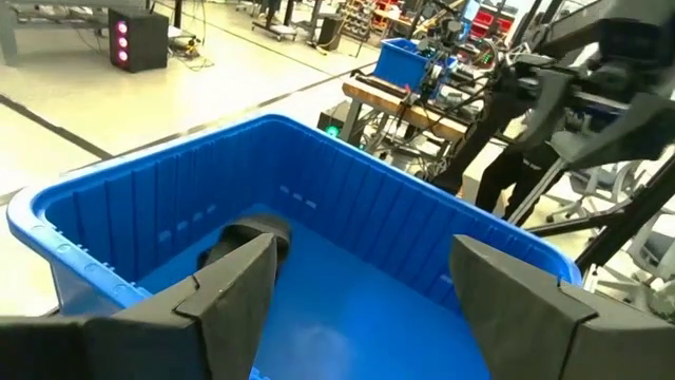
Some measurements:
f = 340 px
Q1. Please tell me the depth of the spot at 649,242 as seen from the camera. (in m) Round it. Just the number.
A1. 2.0

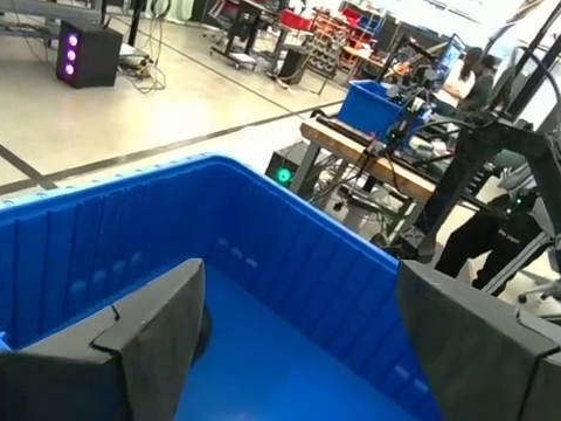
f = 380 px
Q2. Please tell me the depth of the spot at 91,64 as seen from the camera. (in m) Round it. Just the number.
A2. 3.2

